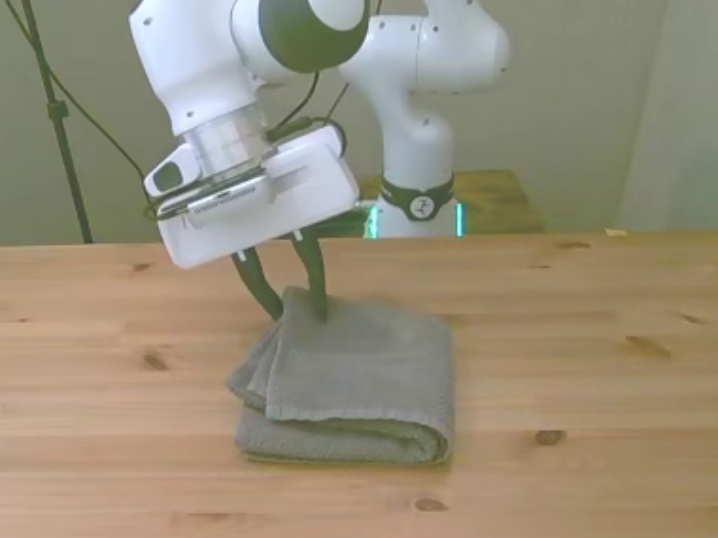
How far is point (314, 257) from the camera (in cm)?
73.2
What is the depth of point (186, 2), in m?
0.65
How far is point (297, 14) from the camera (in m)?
0.62
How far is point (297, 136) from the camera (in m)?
0.70
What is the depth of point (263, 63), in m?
0.68
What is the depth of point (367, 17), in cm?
65.3
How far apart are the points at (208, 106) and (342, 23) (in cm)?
13.8
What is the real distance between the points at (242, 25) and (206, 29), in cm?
3.7
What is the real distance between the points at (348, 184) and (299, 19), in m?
0.15
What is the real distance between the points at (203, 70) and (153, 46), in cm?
4.8
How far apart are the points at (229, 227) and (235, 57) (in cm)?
15.9
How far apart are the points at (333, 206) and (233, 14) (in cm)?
20.2
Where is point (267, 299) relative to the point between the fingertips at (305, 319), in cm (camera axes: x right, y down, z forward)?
-3.8, -2.2, -1.3
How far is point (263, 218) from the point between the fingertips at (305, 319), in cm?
11.9
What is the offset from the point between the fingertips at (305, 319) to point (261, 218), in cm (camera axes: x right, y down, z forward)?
-4.2, -10.0, -5.1
